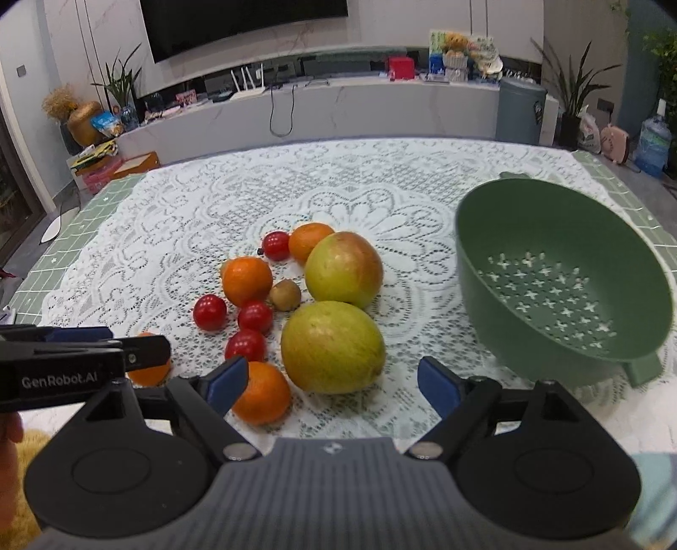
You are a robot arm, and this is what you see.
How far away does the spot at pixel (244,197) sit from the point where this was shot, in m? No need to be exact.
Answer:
~0.44m
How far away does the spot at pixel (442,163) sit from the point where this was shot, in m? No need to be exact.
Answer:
~0.45m
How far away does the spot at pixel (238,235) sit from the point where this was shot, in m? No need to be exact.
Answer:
~0.37m
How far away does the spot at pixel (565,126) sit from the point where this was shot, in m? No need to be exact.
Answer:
~1.38m
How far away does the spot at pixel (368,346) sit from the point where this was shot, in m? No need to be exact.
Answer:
~0.19m
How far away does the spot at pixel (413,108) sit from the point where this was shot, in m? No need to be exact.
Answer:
~1.47m
